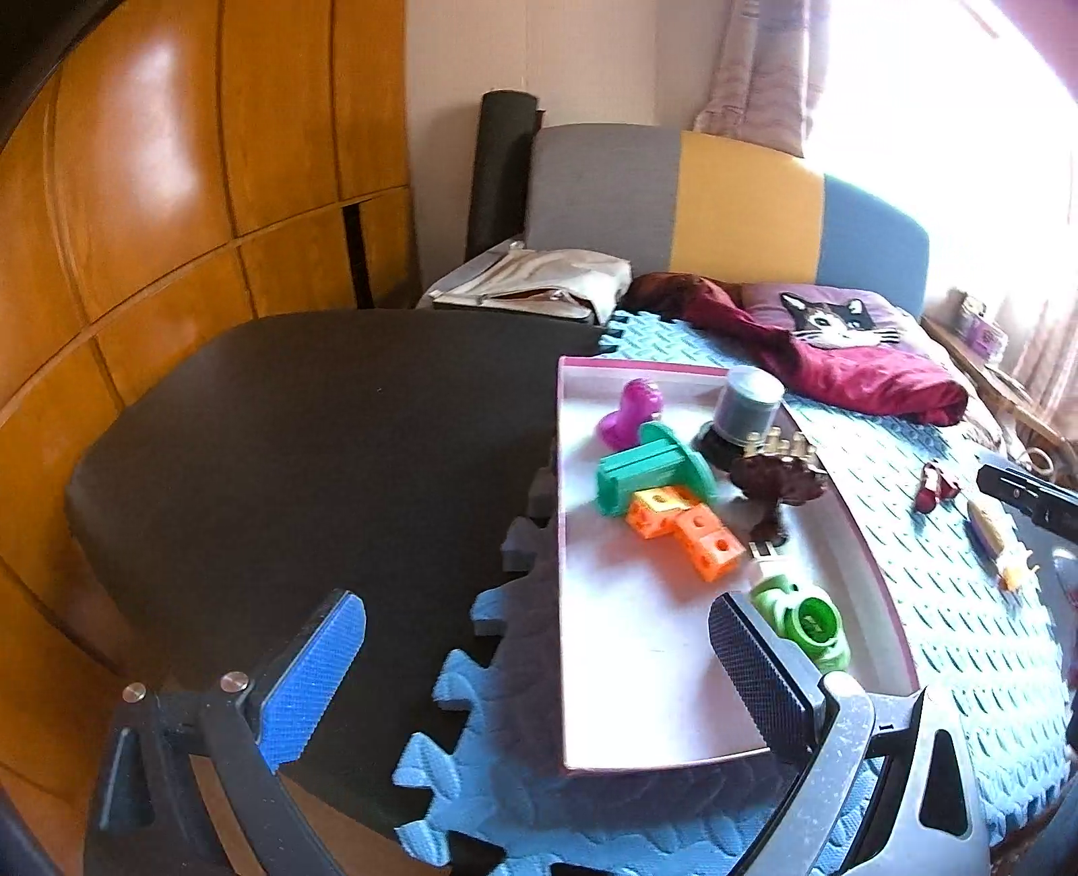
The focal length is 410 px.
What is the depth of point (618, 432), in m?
0.29
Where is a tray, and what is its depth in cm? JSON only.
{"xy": [649, 697], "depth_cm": 16.3}
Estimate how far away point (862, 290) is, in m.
0.72
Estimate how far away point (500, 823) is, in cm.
12.2
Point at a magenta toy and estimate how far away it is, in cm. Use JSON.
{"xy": [641, 399], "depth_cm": 27.1}
